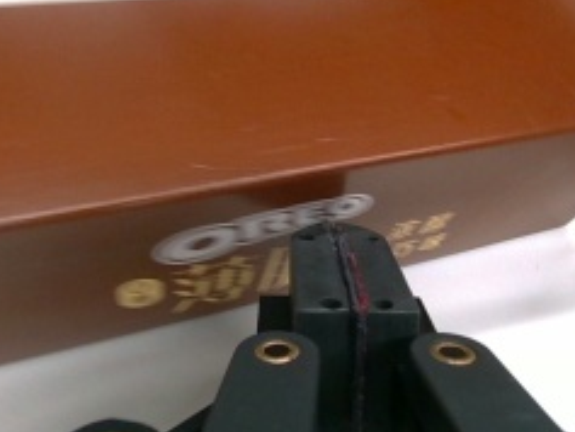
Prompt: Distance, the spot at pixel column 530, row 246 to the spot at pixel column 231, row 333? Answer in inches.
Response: That's roughly 3.9 in.

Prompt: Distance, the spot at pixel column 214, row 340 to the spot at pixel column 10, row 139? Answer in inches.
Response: That's roughly 2.3 in.

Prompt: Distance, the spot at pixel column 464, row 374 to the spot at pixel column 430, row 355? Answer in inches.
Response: That's roughly 0.2 in.

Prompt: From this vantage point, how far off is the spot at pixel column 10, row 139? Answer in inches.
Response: Roughly 2.8 in from the viewpoint.

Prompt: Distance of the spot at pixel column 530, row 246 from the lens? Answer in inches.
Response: 6.3 in, roughly.

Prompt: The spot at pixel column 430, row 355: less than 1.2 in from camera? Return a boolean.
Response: false

